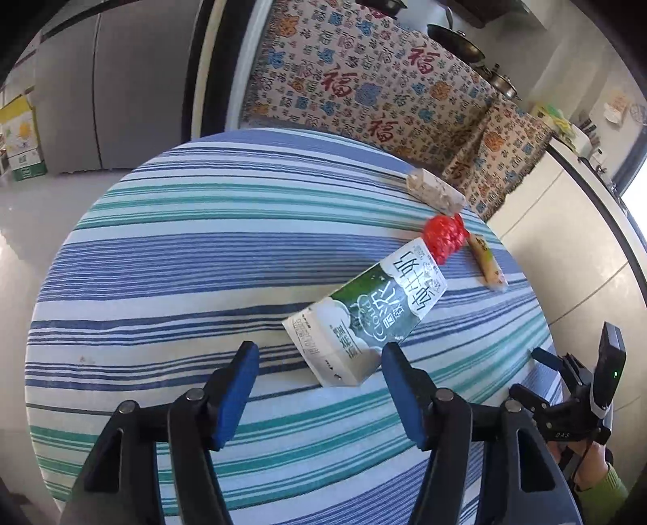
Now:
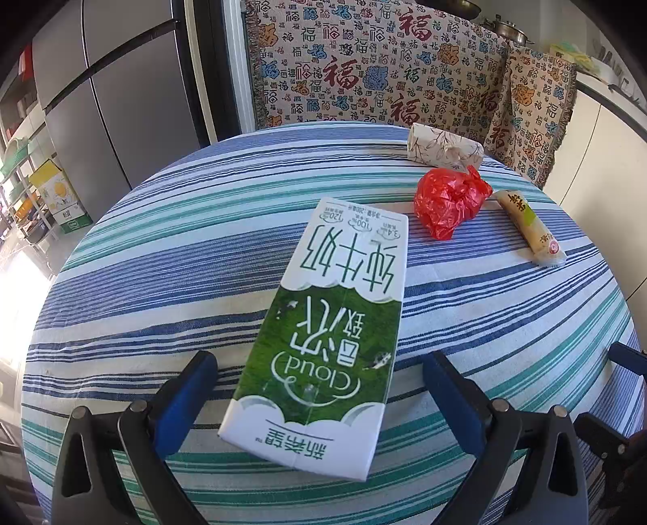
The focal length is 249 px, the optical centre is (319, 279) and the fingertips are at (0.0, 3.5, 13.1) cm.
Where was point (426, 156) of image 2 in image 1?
[425, 196]
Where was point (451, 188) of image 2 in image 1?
[451, 232]
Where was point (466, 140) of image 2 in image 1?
[455, 191]
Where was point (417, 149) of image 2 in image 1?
[421, 190]
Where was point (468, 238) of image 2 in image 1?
[450, 264]
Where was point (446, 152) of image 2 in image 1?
[441, 198]
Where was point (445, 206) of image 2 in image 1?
[447, 244]
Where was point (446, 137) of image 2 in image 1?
[443, 186]
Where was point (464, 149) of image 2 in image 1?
[453, 198]
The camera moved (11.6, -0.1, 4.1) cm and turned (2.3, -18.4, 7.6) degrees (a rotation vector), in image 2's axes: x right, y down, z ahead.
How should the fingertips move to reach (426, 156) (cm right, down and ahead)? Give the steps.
In image 1: (425, 196)
Lens distortion: large, but it mostly cancels out here
With the camera's turn undone = (425, 196) rotated by (-2.3, 18.4, -7.6) degrees = (521, 169)
Disparity in x = 521 - 426 = 95 px
Pixels from centre = 521 - 319 = 202 px
Depth = (focal length * move right - pixels from centre * move ahead) / disparity = (249 * 11.6 - 202 * 4.1) / 95 = (2888.4 - 828.2) / 95 = 2060.2 / 95 = 21.7 cm
Right of the camera ≈ 11.1 cm
Down from the camera ≈ -12.7 cm
From the fingertips = (right, down, depth) - fingertips = (11.1, -12.7, 21.7) - (0.0, 3.5, 13.1) = (11.1, -16.2, 8.6) cm
Between the fingers? no
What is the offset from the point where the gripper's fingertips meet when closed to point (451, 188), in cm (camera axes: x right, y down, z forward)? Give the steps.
In image 1: (451, 232)
Lens distortion: large, but it mostly cancels out here
With the camera's turn undone = (451, 232) rotated by (-2.3, 18.4, -7.6) degrees = (567, 203)
Disparity in x = 567 - 451 = 116 px
Pixels from centre = 567 - 319 = 248 px
Depth = (focal length * move right - pixels from centre * move ahead) / disparity = (249 * 11.6 - 248 * 4.1) / 116 = (2888.4 - 1016.8) / 116 = 1871.6 / 116 = 16.1 cm
Right of the camera ≈ 10.1 cm
Down from the camera ≈ -6.9 cm
From the fingertips = (right, down, depth) - fingertips = (10.1, -6.9, 16.1) - (0.0, 3.5, 13.1) = (10.1, -10.4, 3.0) cm
Between the fingers? no
